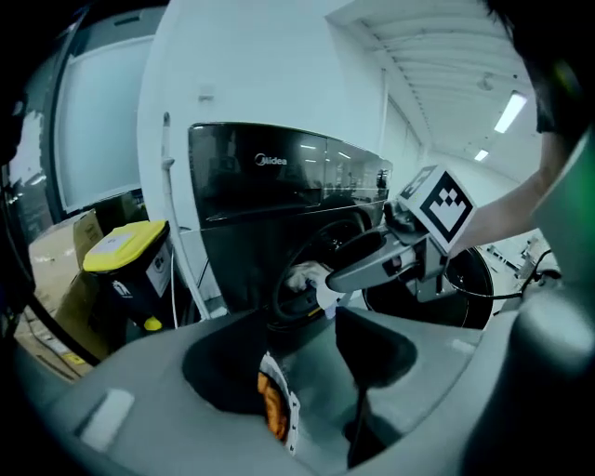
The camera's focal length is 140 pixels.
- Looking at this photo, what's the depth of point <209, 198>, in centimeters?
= 15.7
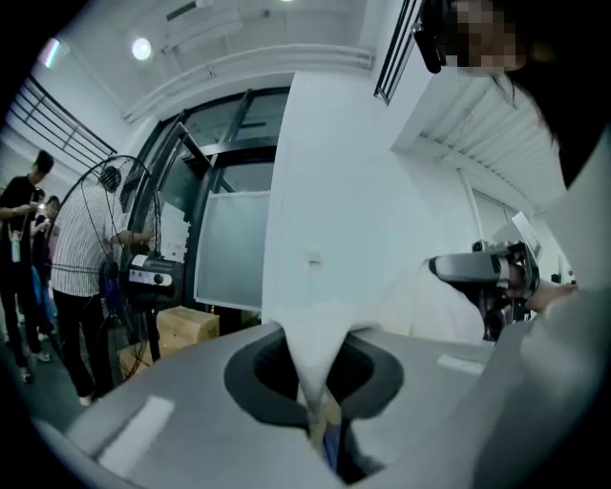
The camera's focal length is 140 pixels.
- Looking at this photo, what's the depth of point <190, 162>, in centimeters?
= 149.2
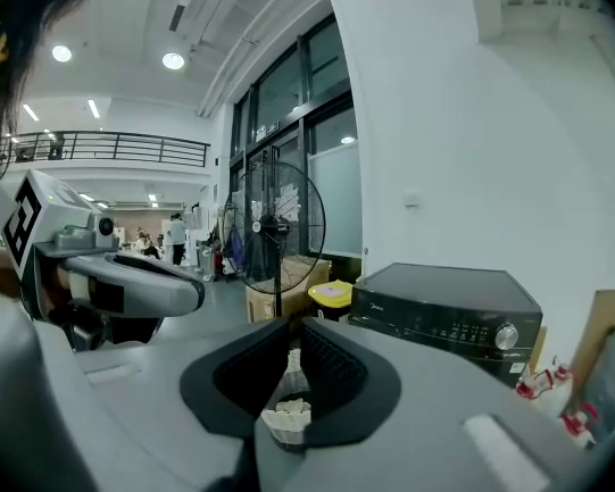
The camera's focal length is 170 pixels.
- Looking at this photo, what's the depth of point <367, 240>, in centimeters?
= 129.3
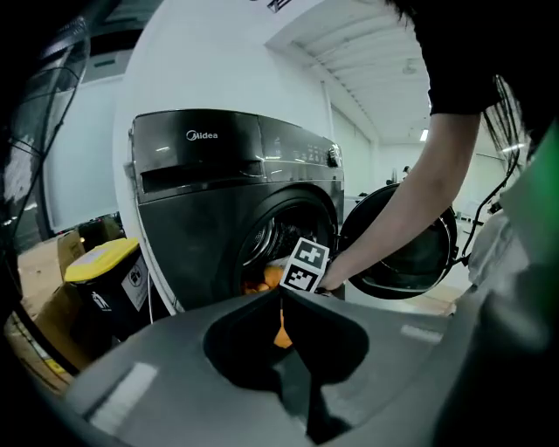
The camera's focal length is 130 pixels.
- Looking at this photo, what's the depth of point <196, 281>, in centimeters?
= 19.4
